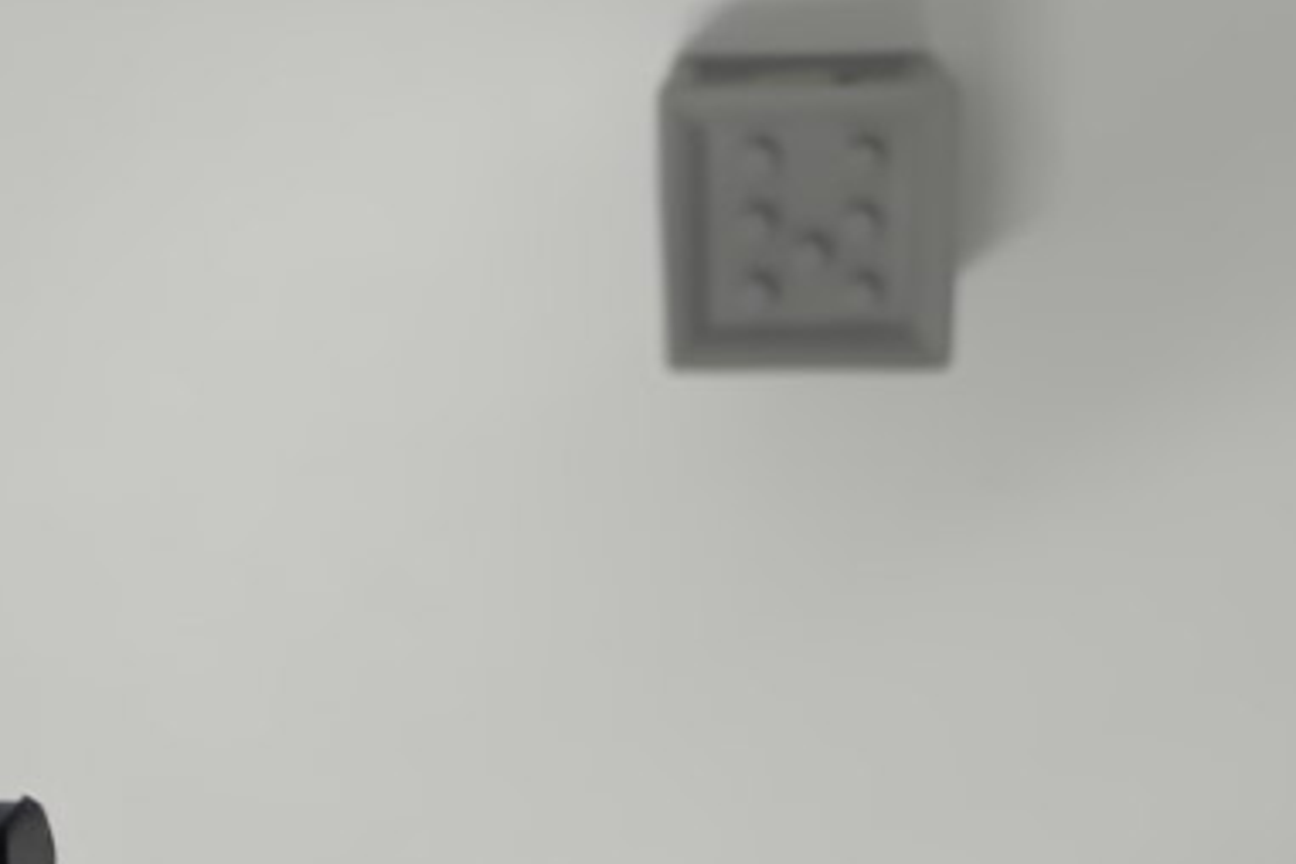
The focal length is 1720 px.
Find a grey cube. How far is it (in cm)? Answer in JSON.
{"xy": [811, 164], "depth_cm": 31.8}
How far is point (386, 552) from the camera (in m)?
0.40
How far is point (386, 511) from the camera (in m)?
0.40
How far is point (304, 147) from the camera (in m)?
0.37
